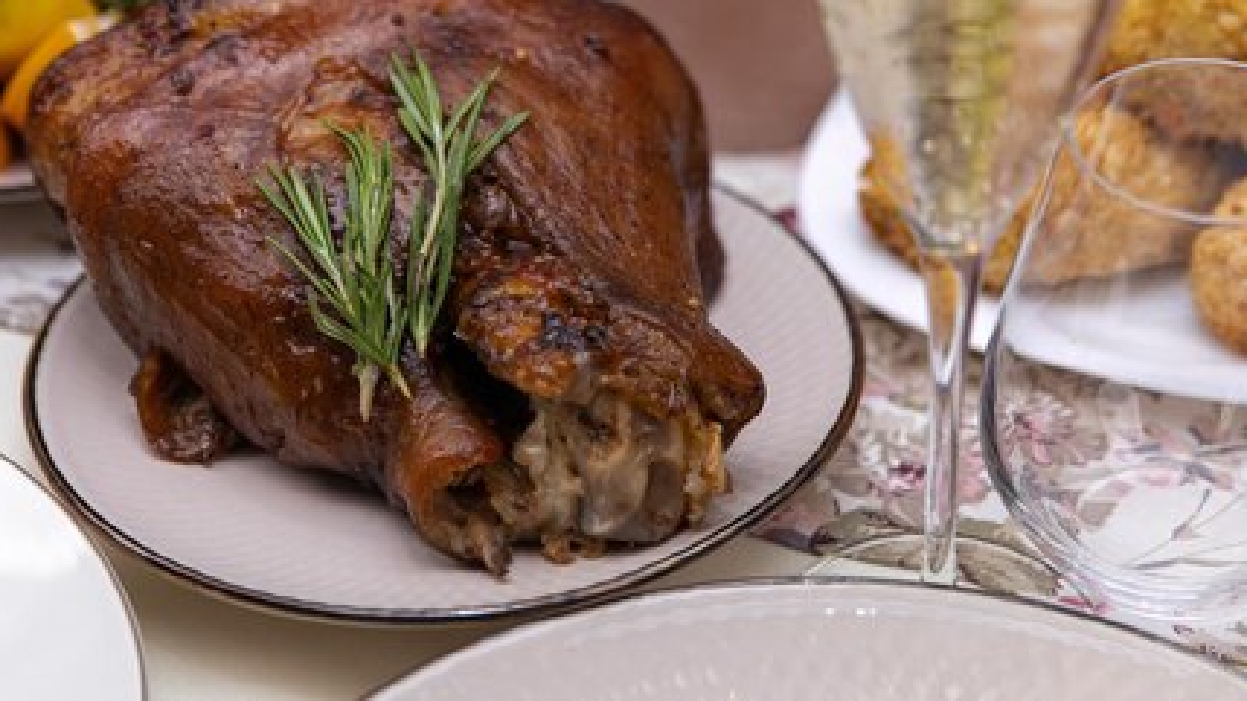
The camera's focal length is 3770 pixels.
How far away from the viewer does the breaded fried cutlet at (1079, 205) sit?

82.4 cm from the camera.

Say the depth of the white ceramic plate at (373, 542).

That's 85.4 cm.

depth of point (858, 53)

74.4 cm.

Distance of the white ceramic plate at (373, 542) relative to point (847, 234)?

Somewhere around 18.1 cm.

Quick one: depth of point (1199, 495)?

Depth: 84.0 cm.

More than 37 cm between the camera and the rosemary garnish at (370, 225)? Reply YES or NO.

YES

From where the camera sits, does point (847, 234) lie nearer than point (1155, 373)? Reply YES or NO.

NO

